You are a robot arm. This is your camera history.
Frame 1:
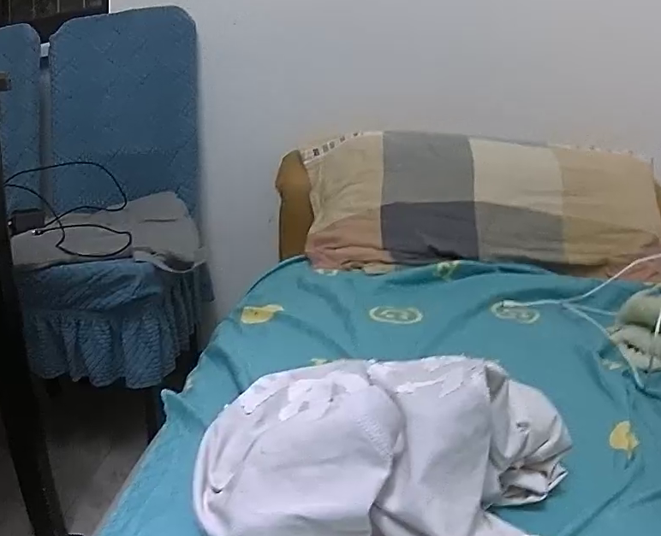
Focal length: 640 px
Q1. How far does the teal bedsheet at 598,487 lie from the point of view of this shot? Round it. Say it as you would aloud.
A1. Fifty centimetres.

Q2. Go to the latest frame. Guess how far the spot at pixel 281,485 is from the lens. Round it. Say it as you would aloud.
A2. Thirty-nine centimetres.

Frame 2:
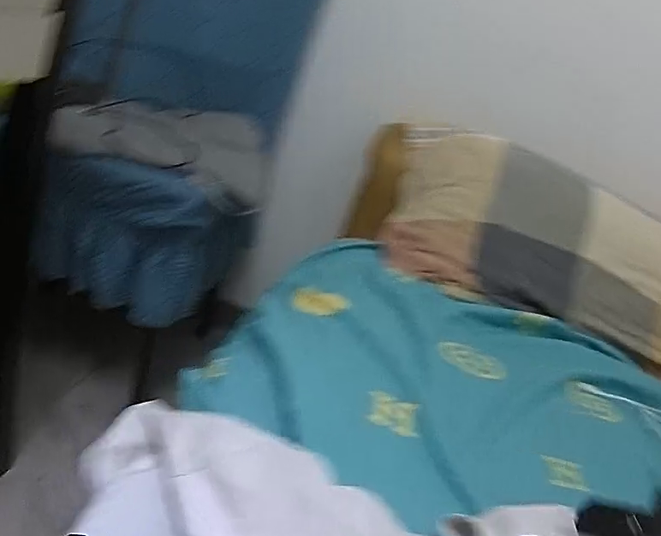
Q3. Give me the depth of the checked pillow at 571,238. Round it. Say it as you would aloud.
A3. Ninety-nine centimetres.

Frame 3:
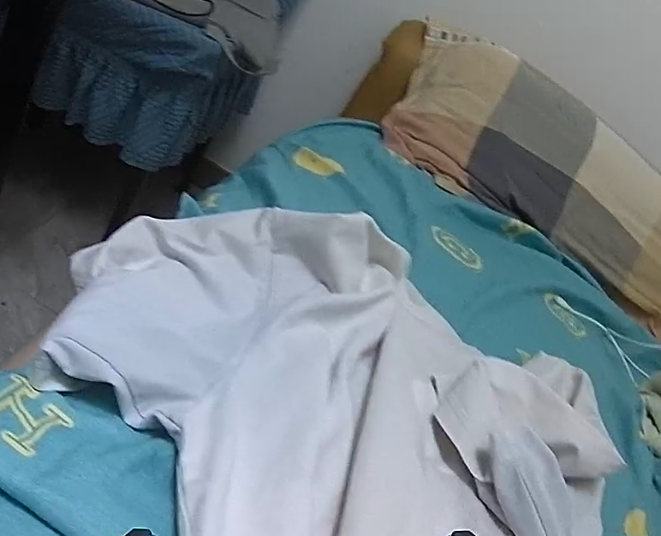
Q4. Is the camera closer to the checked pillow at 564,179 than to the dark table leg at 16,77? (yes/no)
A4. No.

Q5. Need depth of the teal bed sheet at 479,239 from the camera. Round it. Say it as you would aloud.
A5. Eighty-four centimetres.

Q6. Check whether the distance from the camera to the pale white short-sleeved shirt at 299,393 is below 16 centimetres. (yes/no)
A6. No.

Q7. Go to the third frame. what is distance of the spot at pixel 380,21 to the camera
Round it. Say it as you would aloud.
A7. One hundred twenty-two centimetres.

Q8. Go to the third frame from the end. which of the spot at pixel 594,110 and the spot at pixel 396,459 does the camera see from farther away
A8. The spot at pixel 594,110.

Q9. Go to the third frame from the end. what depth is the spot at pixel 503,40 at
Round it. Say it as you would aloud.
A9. One hundred thirty-two centimetres.

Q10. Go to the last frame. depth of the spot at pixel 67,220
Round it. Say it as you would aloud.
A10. One hundred eleven centimetres.

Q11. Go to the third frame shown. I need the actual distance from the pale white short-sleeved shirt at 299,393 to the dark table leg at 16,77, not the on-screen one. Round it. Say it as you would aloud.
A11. Fifty-eight centimetres.

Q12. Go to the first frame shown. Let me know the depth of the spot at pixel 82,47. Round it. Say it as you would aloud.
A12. One hundred thirty-seven centimetres.

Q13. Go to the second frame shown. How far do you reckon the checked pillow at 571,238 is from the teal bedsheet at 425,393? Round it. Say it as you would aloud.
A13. Fifty centimetres.

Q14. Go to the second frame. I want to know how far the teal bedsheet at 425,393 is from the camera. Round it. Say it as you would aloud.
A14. Sixty-two centimetres.

